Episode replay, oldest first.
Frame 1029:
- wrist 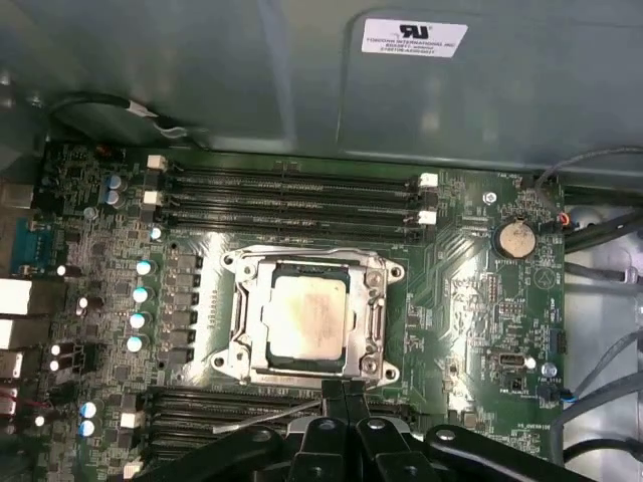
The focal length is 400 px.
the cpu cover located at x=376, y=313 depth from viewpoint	0.215 metres.
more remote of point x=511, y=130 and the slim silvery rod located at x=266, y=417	The slim silvery rod located at x=266, y=417.
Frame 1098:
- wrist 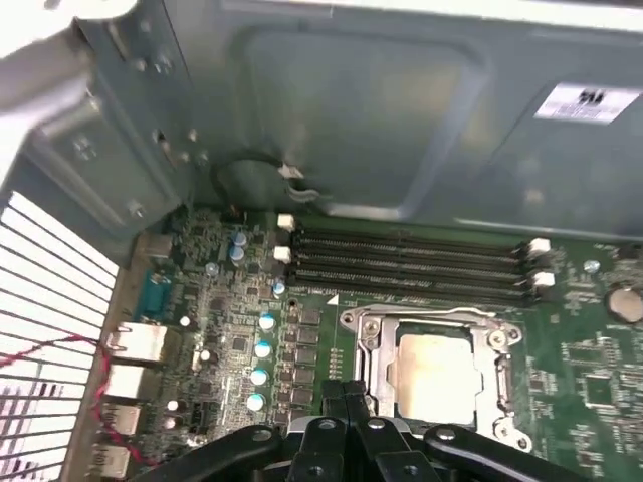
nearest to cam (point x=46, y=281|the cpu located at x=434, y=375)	Point x=46, y=281.
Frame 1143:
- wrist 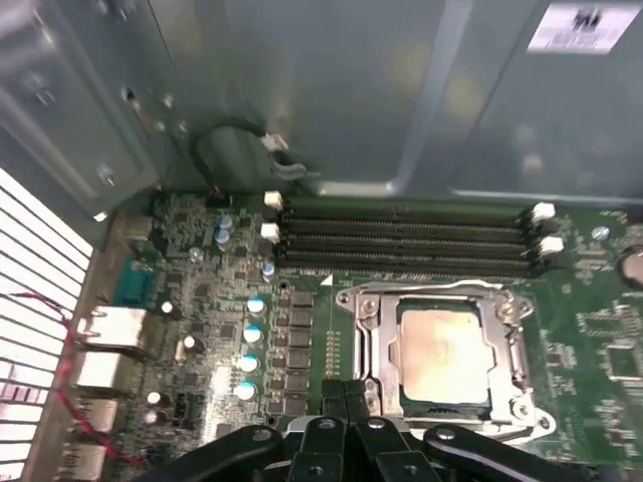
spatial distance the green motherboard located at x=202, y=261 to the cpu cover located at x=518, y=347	0.167 metres.
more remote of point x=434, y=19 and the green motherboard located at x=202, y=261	The green motherboard located at x=202, y=261.
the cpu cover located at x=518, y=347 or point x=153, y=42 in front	Point x=153, y=42.
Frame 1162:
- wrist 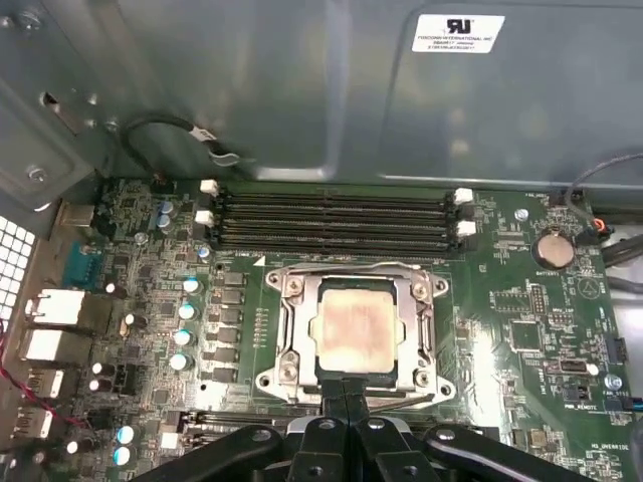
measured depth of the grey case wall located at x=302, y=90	0.181 metres.
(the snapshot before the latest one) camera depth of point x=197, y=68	0.161 metres.
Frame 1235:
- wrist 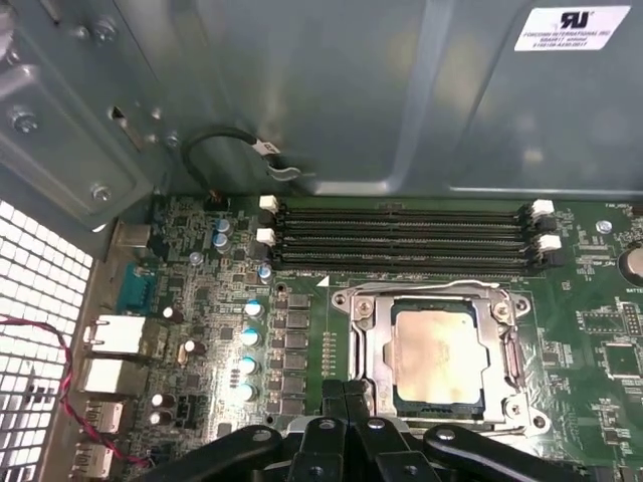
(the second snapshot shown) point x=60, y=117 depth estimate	0.119 metres.
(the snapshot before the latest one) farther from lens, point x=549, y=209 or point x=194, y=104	Point x=549, y=209.
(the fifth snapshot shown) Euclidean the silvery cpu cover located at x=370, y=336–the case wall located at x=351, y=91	0.115 metres.
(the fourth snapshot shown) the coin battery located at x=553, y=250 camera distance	0.225 metres.
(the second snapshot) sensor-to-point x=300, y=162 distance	0.205 metres.
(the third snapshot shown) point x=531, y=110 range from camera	0.172 metres.
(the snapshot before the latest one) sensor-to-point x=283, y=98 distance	0.187 metres.
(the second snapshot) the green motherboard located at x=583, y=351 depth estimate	0.221 metres.
